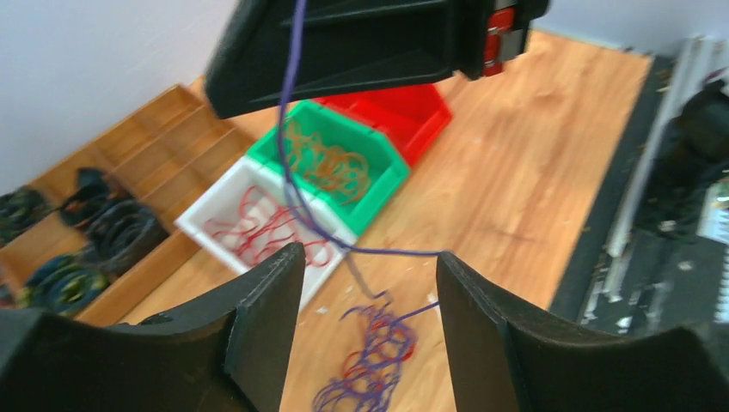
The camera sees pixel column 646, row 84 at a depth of 58.2 cm.
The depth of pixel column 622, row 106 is 56.2 cm.
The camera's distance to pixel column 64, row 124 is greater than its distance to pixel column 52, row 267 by 10.7 cm.
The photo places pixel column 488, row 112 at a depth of 58.5 cm.
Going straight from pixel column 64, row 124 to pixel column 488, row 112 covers 64.8 cm.
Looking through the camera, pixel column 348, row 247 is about 46.0 cm away.
